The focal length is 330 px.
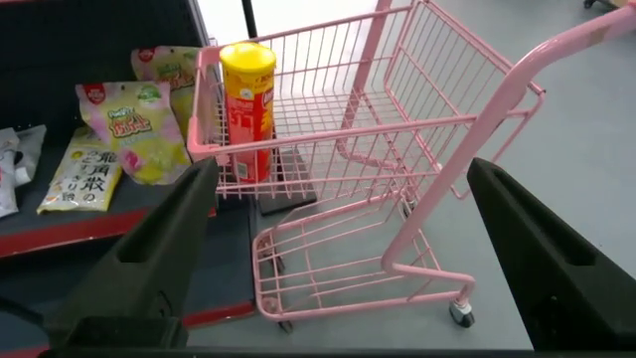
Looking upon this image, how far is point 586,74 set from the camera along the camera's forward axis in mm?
1881

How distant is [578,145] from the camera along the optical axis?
150.8 centimetres

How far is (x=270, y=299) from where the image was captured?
36.48 inches

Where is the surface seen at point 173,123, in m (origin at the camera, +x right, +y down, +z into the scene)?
(-0.264, -0.103, 0.598)

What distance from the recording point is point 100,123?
59.0cm

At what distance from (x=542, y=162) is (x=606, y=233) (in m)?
0.366

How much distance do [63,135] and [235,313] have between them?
0.638 m

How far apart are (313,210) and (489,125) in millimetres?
905

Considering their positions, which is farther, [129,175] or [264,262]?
[264,262]

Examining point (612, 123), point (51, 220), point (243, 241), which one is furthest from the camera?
point (612, 123)

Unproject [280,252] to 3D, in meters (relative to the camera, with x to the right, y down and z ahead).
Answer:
(-0.122, 0.247, 1.111)

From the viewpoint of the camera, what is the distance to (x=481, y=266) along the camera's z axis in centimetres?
110.1

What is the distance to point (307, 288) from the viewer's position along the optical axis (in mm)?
1035

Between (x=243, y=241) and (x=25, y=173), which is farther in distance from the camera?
(x=243, y=241)

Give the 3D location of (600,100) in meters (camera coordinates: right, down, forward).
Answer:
(1.513, -0.422, 1.722)

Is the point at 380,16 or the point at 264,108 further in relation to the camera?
the point at 380,16

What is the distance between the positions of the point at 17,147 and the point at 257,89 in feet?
2.112

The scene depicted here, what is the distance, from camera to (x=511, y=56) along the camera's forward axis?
2.090m

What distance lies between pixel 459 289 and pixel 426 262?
14.4 cm

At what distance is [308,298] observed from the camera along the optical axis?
1012mm

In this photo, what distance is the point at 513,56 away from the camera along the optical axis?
6.855 ft

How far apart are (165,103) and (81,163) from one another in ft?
0.887

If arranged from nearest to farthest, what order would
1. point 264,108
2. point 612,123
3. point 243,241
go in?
point 264,108 → point 243,241 → point 612,123
